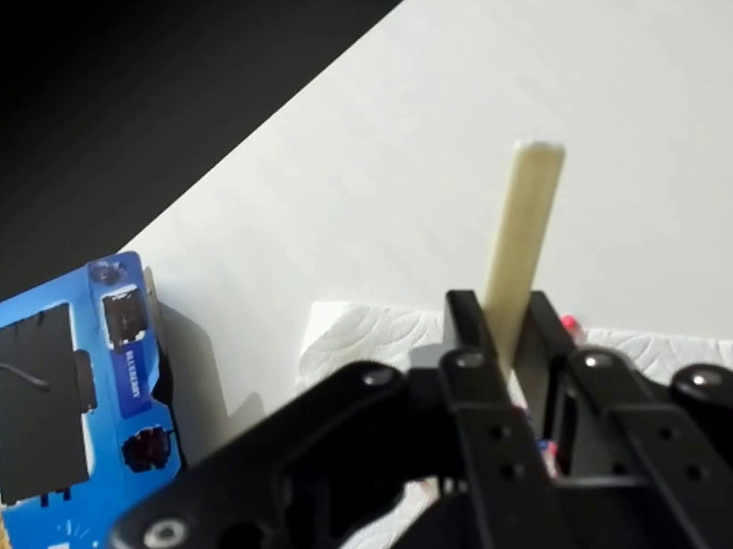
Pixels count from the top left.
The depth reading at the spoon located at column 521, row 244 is 5.8 inches.
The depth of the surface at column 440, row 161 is 13.6 inches.
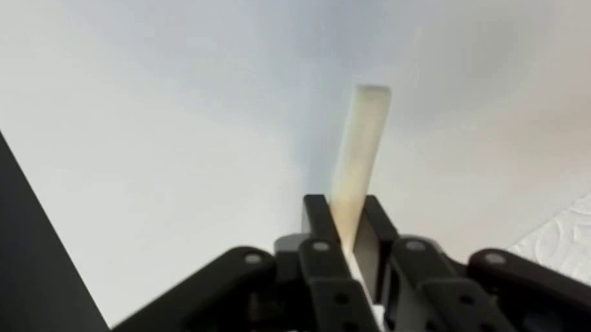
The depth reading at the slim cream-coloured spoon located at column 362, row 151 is 7.3 inches.
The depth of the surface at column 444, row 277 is 4.5 inches.
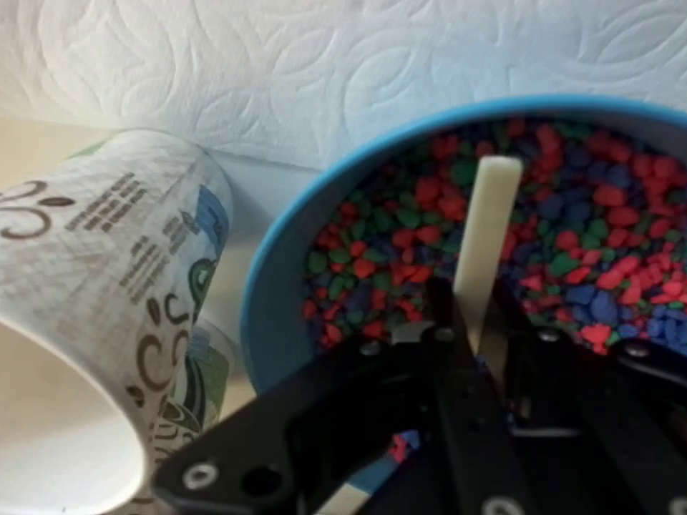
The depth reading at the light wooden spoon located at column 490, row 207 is 5.4 inches.
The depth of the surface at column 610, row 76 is 6.6 inches.
